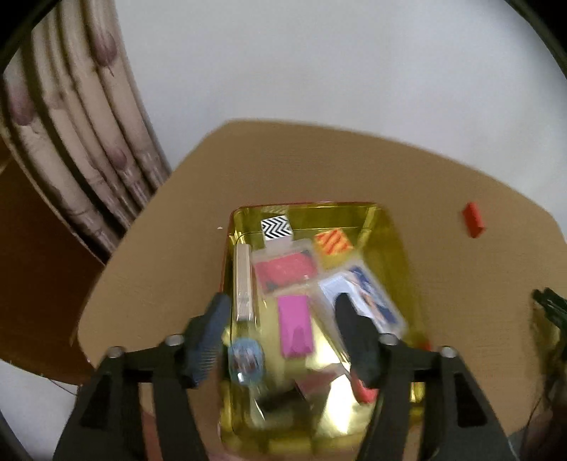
Question: Find the depth of the pink block. A rough figure will do.
Answer: 185 mm

Question: Could a parallel gripper set to 10 mm close around the pink block? Write 1 for yes and 0 for no.
Answer: 0

